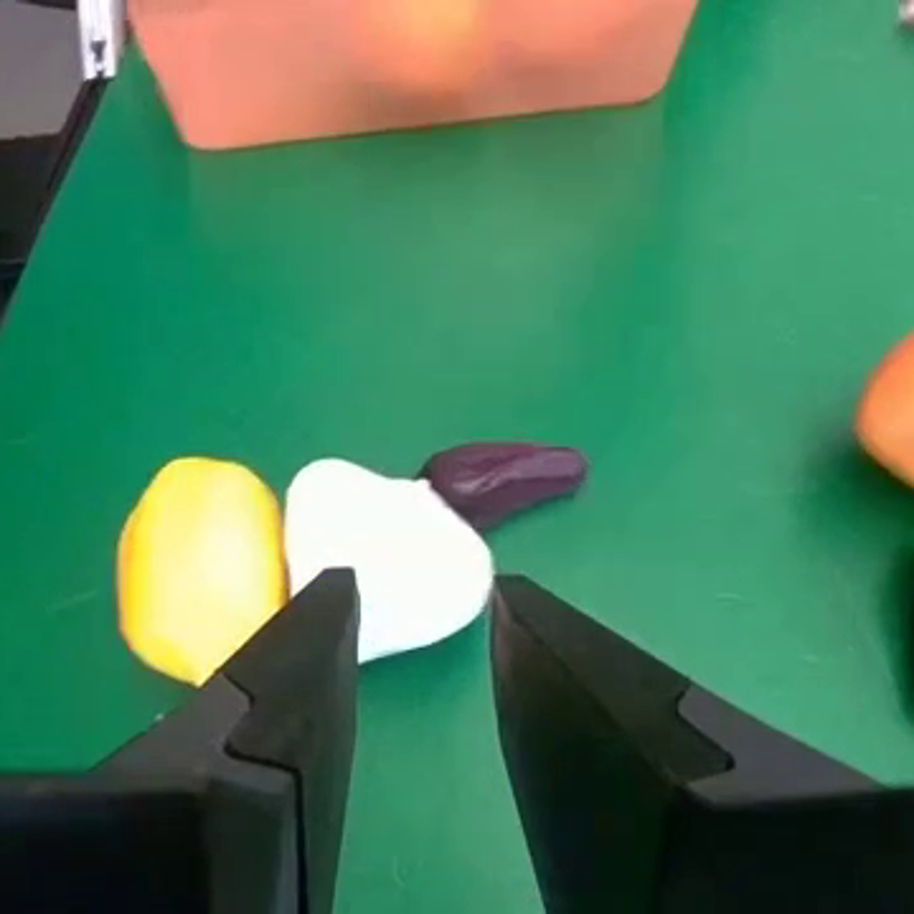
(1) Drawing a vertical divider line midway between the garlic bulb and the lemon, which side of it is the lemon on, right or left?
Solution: left
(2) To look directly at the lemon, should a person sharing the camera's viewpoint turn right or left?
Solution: left
